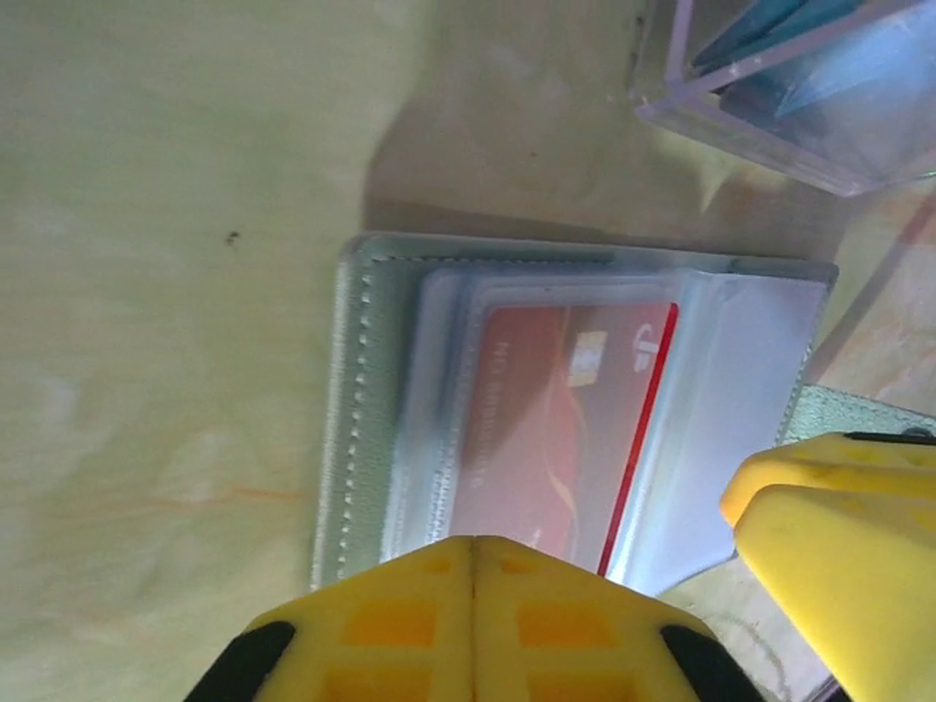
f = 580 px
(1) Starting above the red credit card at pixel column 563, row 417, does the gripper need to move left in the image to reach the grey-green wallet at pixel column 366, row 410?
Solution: yes
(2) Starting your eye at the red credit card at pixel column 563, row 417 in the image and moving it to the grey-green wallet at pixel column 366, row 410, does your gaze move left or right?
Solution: left
